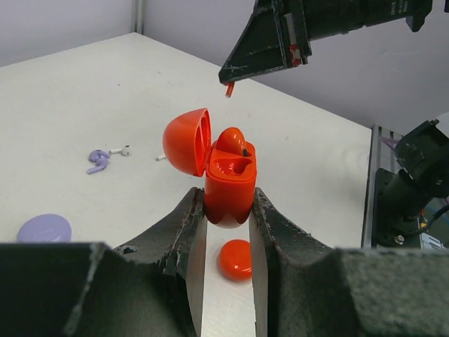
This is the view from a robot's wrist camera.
- hand lateral shift for the lilac disc at (x=44, y=228): left: 19.5cm
- camera-to-lilac disc at (x=44, y=228) distance: 30.8cm
- side offset from the gripper to the glossy red round plastic disc at (x=236, y=255): right: 0.8cm
- approach-axis distance from the gripper tips to the glossy red round plastic disc at (x=236, y=255): 4.8cm
